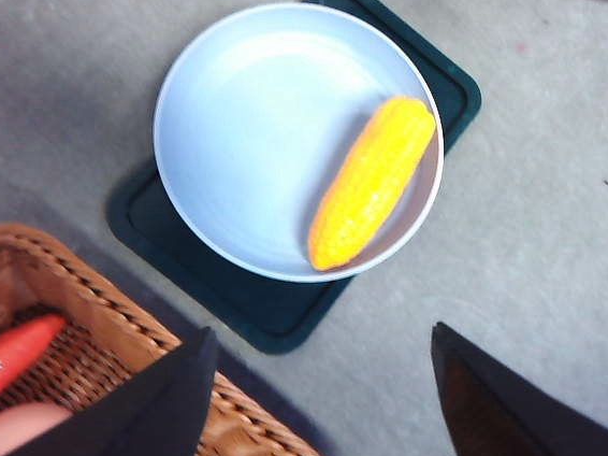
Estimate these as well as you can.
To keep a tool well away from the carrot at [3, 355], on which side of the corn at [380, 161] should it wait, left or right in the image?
Right.
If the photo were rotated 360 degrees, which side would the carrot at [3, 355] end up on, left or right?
Left.
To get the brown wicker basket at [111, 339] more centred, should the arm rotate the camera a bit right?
No.
